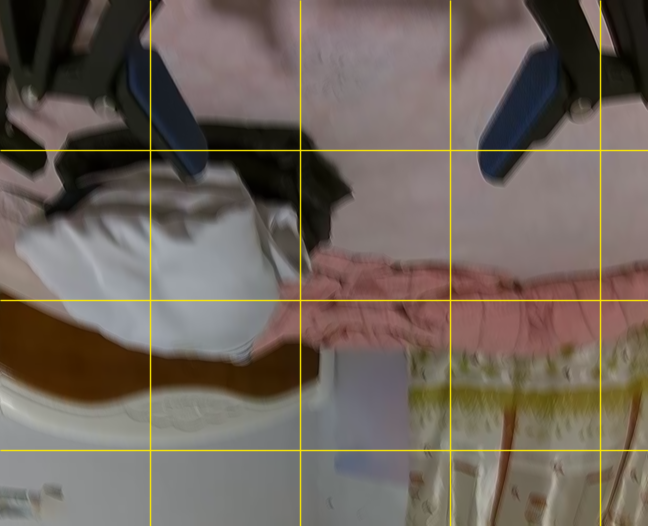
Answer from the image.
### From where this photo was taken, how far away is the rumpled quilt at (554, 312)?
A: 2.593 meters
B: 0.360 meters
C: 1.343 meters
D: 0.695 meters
D

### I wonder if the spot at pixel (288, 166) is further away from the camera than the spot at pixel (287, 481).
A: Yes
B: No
B

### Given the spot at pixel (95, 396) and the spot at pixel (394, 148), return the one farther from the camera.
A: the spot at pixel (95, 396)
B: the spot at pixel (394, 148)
A

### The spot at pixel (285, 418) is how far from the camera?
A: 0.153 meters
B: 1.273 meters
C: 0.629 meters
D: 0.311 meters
B

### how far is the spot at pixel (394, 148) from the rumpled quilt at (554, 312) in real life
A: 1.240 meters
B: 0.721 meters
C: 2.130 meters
B

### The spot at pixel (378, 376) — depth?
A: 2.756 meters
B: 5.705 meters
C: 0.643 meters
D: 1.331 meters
D

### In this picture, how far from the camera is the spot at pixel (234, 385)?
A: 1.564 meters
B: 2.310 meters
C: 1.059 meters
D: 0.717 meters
C

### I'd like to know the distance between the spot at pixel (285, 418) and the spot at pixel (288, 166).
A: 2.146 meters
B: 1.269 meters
B

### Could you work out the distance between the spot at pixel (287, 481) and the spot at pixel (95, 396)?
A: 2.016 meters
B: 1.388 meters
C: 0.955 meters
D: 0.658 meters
C

